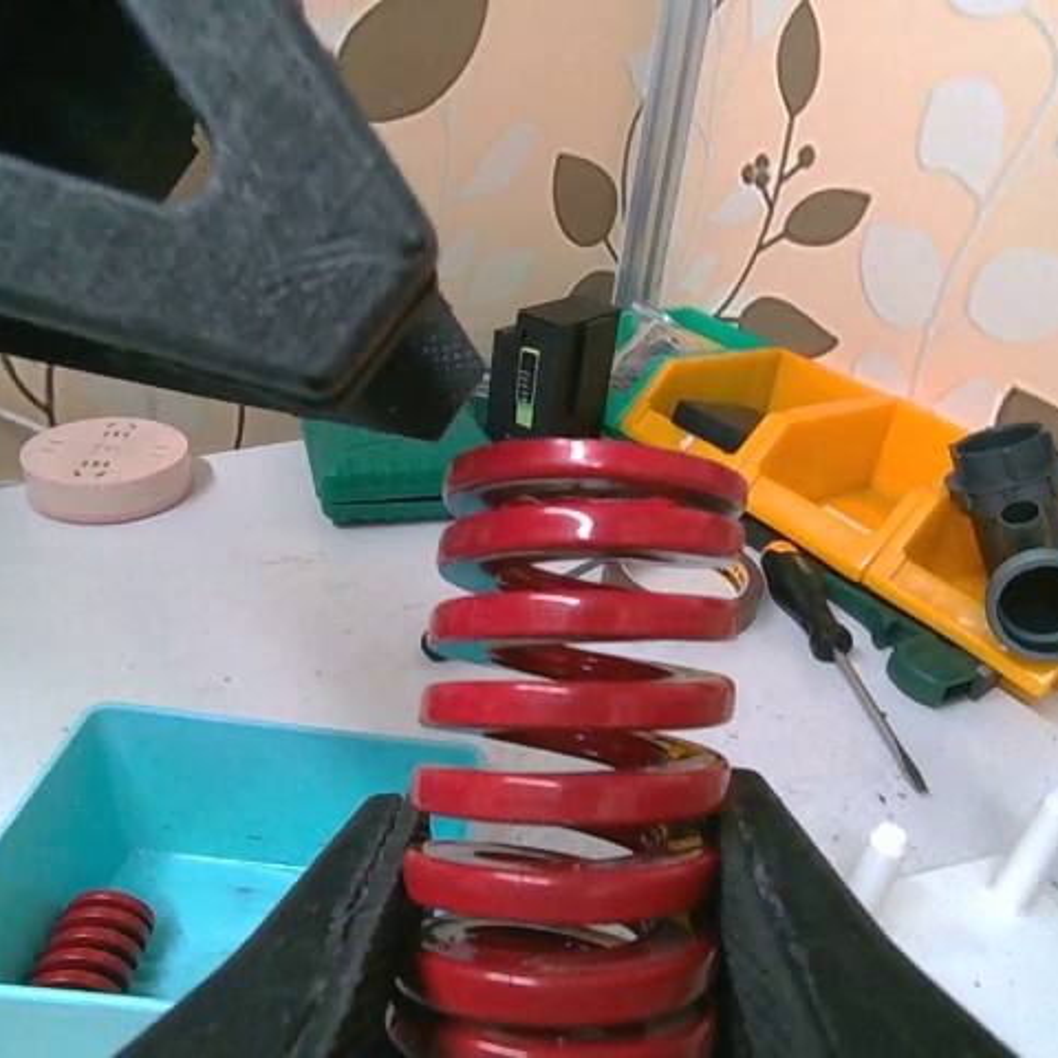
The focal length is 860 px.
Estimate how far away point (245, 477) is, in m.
0.608
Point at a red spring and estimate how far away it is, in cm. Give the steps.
Pixel: (100, 935)
Edges: (55, 928), (137, 962)
Span in pixels = sqrt((137 - 55)**2 + (962 - 928)**2) = 89 px
Actual span ~ 2.8 cm
Distance = focal length * actual span / span in pixels = 860 * 2.8 / 89 = 27.1 cm
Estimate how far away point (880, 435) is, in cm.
66.8
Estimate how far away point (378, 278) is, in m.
0.072
